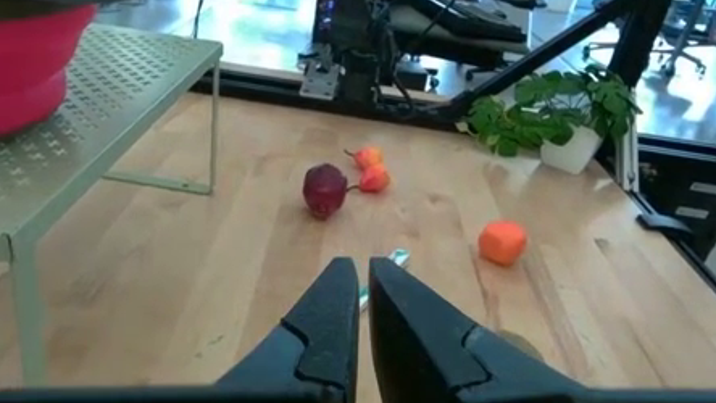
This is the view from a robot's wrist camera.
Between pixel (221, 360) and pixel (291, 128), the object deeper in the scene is pixel (291, 128).
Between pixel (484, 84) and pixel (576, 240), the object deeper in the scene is pixel (484, 84).
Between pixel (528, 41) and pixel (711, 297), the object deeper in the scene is pixel (528, 41).
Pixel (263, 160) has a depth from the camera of 23.9 in.
